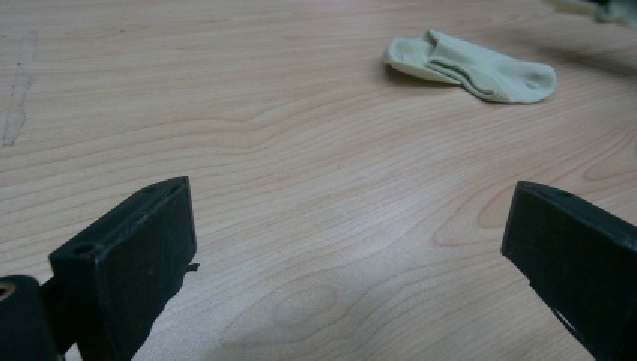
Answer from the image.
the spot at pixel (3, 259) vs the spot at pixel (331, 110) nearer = spot at pixel (3, 259)
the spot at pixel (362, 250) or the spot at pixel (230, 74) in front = spot at pixel (362, 250)
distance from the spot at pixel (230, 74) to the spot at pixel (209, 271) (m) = 0.16
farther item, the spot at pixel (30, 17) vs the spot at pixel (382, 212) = spot at pixel (30, 17)
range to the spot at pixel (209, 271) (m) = 0.13
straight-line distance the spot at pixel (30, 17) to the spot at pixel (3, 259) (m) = 0.27
